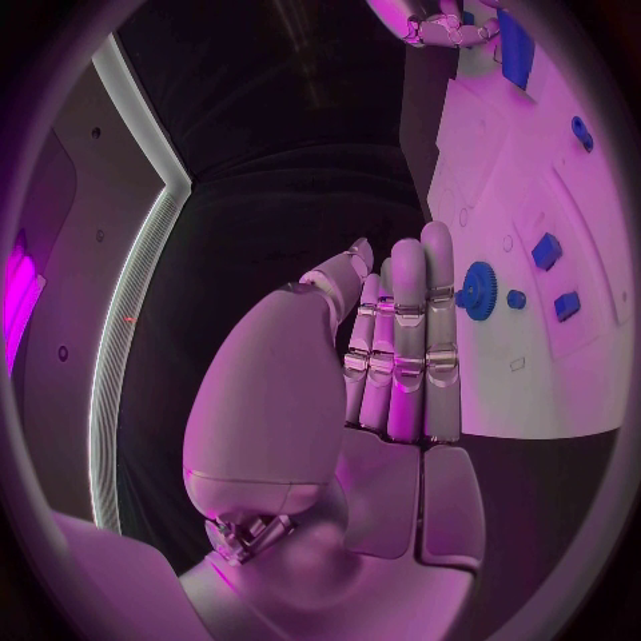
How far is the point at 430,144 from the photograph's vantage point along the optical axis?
276 millimetres

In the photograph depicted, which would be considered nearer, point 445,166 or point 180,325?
point 445,166

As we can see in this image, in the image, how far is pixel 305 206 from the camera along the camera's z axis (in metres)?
0.81

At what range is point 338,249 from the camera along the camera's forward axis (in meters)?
0.71

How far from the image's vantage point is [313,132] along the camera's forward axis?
92.3 centimetres

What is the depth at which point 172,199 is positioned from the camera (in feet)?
3.46

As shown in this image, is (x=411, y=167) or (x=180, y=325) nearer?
(x=411, y=167)

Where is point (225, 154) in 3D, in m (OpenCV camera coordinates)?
(-0.769, -1.047, 1.076)

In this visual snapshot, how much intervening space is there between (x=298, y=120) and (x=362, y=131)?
1.343 feet

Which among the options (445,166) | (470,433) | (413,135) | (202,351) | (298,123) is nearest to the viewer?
(470,433)

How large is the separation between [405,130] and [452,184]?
37.3 cm

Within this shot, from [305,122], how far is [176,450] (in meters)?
1.61

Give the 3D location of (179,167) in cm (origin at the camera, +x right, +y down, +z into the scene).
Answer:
(-128.6, -110.0, 110.1)

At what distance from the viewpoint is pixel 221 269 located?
0.80 metres

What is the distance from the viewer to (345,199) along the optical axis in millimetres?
782

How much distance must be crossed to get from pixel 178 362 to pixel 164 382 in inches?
5.31

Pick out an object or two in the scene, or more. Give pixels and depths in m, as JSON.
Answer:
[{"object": "gear", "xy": [480, 286], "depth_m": 0.170}]

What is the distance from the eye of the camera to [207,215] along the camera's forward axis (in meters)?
0.97
